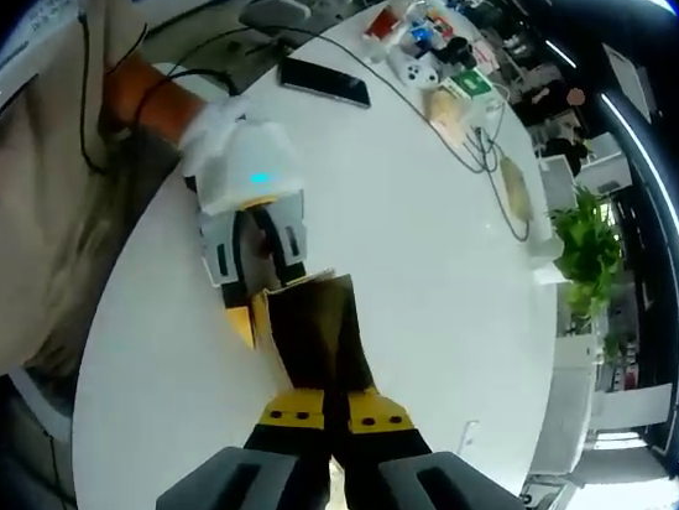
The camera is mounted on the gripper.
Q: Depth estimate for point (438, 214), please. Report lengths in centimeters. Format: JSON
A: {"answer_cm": 43.6}
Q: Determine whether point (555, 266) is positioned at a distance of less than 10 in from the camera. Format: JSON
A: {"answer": false}
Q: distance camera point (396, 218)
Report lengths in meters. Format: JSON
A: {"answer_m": 0.377}
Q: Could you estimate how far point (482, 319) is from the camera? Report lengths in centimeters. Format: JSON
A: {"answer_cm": 44.8}
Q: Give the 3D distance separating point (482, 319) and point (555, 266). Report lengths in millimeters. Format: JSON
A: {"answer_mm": 372}
